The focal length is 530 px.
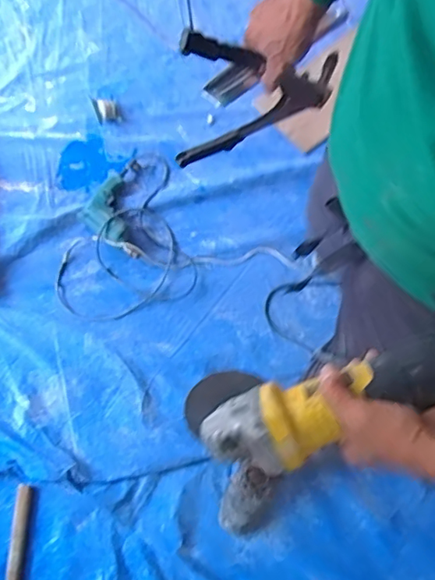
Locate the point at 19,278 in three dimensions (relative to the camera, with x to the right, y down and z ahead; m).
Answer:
(-0.560, -0.031, 1.495)

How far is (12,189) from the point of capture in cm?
157.5

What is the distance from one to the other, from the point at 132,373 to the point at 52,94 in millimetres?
930

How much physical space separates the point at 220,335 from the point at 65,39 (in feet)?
3.652

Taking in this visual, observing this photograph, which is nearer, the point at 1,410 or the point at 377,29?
the point at 377,29

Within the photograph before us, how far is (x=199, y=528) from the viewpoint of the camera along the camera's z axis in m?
1.260

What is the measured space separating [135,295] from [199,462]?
0.484 metres

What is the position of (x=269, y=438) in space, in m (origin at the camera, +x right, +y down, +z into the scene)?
(0.047, 0.134, 0.470)

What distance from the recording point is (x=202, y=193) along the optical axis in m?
1.579

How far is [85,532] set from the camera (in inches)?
50.32

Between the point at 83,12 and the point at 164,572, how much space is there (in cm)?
173.9

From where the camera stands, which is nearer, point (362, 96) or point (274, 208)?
point (362, 96)

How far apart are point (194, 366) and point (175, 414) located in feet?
0.448

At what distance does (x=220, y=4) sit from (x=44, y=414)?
1.418 m

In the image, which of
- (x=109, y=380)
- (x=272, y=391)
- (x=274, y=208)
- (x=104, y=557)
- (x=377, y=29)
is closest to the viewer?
(x=377, y=29)

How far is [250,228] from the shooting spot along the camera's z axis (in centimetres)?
155.6

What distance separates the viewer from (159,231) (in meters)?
1.516

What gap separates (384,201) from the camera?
0.391 meters

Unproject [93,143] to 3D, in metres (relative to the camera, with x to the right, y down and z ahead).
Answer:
(-0.377, -0.440, 1.633)

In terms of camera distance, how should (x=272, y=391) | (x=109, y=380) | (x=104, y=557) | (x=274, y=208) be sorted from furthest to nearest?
(x=274, y=208) > (x=109, y=380) > (x=104, y=557) > (x=272, y=391)

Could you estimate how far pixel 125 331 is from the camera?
1.416 metres

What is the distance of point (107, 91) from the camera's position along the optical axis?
172.6 centimetres

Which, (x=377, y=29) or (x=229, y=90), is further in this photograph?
(x=229, y=90)
